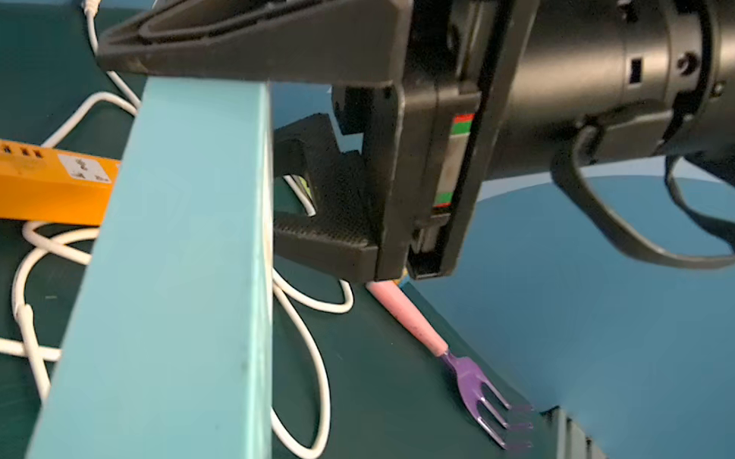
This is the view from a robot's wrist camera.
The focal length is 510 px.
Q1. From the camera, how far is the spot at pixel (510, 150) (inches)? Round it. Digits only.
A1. 6

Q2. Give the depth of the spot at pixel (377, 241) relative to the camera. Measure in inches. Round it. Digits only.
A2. 6

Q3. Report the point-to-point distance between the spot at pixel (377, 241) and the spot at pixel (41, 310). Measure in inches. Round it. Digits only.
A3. 10

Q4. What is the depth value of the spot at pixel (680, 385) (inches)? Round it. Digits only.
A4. 25

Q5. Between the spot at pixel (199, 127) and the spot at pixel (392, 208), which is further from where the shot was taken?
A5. spot at pixel (392, 208)

